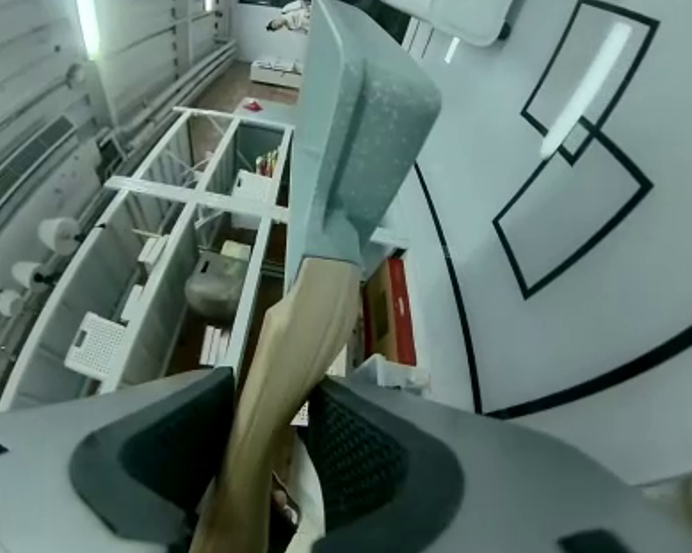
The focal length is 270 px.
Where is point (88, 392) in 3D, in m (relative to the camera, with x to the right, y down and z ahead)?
(-1.327, 0.700, 0.991)

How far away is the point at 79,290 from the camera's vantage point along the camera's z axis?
2.912 ft

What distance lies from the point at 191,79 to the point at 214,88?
26.92 inches

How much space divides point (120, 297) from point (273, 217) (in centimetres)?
112.3

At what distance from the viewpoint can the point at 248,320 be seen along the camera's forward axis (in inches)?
41.43

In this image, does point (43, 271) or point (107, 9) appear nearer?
point (43, 271)

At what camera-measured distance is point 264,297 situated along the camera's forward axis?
1.757 metres

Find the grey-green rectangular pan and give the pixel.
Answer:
[358,123]

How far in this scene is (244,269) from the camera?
1.197 meters

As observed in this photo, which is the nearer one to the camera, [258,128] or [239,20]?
[258,128]

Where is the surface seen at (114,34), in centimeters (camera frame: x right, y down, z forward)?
(-203.5, -227.3, 127.4)

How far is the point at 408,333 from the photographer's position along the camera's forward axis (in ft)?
4.455

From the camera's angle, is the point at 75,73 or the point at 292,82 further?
the point at 292,82

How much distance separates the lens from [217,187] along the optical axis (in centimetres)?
165.6

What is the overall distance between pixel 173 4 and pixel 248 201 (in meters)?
3.420

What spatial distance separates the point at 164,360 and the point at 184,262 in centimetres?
58.3

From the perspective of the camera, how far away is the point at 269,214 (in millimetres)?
1344

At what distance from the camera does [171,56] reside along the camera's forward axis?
2337 mm

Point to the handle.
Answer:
(274, 388)
